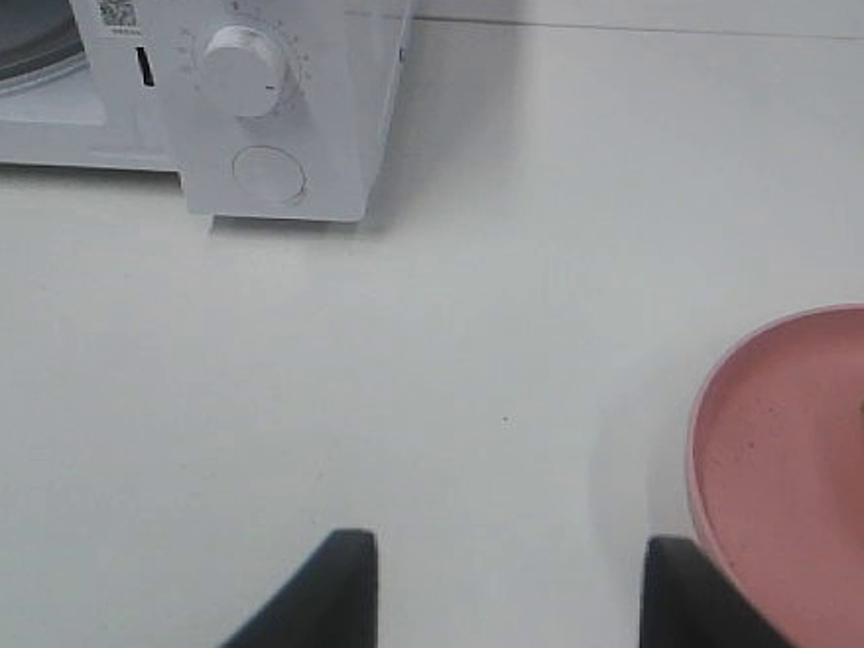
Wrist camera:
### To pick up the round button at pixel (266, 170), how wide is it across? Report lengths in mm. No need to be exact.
33

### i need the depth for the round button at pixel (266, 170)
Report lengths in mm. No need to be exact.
464

